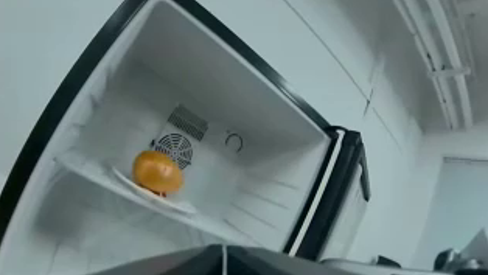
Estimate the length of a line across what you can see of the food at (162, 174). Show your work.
Actual size ≈ 8.0 cm
Opposite edges: (136, 161), (182, 184)
Size in the image = √((182 - 136)² + (184 - 161)²) = 51 px
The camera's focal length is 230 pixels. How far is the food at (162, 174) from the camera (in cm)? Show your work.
Depth = focal length × actual size / size in the image = 230 × 8.0 / 51 = 36.1 cm
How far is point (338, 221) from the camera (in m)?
0.367
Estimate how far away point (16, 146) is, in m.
0.463
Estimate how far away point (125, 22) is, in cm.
24.7
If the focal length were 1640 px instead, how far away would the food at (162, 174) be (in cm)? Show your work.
Depth = focal length × actual size / size in the image = 1640 × 8.0 / 51 = 257.3 cm
